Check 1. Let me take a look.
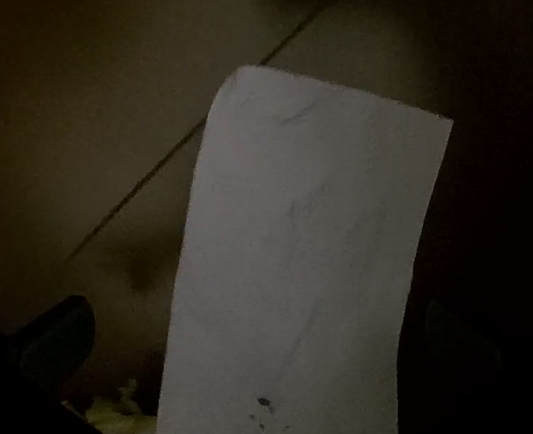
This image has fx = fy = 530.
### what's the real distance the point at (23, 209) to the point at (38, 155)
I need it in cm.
My estimate is 1.8 centimetres.

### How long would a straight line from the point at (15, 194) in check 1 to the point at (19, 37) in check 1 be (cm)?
Around 5.0 centimetres, point to point.

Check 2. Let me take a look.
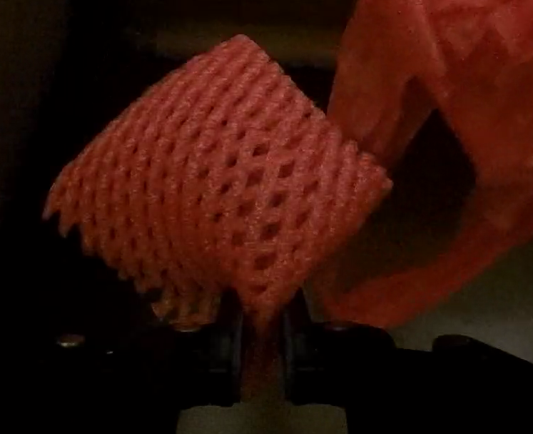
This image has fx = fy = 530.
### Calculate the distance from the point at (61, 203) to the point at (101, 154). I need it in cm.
The distance is about 1.9 centimetres.

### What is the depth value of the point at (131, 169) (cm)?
That's 14.0 centimetres.

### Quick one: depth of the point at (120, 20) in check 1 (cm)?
Roughly 14.7 centimetres.

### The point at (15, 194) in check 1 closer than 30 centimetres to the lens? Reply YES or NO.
YES.

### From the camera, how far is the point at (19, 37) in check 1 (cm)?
Roughly 14.8 centimetres from the viewpoint.

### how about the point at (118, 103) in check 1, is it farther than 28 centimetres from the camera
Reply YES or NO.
NO.

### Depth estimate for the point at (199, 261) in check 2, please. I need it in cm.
It's roughly 13.3 centimetres from the lens.

